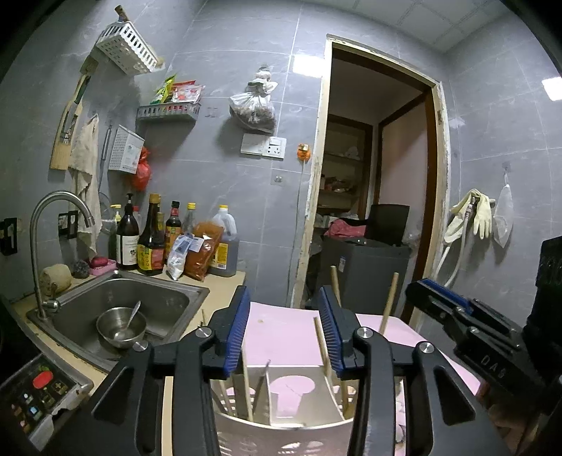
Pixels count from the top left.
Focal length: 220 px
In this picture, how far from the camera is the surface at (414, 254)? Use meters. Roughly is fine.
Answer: 1.26 m
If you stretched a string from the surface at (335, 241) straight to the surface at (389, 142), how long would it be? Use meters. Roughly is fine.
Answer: 1.14 m
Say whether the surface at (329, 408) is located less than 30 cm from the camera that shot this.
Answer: yep
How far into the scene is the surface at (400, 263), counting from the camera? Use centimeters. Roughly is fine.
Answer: 130 cm
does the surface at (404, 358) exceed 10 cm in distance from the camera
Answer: nope
